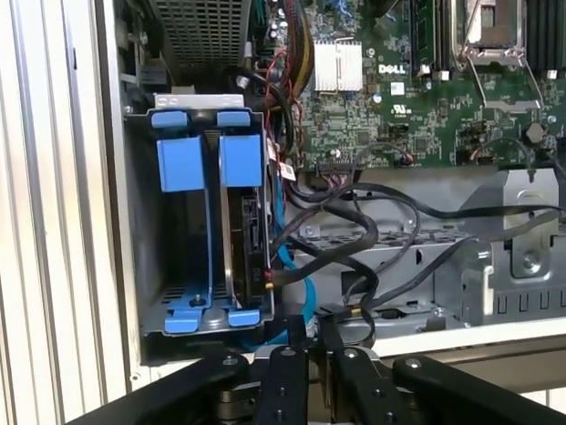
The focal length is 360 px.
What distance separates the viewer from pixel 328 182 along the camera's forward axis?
32.9 centimetres

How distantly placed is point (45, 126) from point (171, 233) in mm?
152

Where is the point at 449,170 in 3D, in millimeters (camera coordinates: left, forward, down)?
(-170, 368, -43)

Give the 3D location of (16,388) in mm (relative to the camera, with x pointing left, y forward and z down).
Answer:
(236, 312, 156)

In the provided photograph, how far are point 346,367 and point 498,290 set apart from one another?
236 mm

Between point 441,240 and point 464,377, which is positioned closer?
point 464,377

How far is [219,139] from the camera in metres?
0.185

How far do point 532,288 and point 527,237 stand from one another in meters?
0.041

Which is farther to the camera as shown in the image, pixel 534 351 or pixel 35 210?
pixel 35 210

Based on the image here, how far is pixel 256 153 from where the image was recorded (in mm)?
187

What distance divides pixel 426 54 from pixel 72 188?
33.8 centimetres

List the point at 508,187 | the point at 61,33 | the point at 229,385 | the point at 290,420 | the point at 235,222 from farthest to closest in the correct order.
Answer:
the point at 61,33 > the point at 508,187 > the point at 235,222 > the point at 229,385 > the point at 290,420

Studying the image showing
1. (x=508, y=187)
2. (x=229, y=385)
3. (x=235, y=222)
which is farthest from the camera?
(x=508, y=187)

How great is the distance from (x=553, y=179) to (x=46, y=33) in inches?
17.23

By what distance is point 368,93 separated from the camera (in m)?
0.335

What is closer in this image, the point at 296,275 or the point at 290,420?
the point at 290,420

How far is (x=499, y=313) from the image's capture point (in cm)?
27.9

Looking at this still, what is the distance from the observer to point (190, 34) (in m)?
0.224

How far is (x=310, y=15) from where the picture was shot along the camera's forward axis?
1.065 feet

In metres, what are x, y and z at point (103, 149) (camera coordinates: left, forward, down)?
(0.162, 0.324, -0.057)

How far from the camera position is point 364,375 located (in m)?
0.091

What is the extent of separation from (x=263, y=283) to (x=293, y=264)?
0.168 ft

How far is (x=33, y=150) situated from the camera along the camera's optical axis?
0.312m
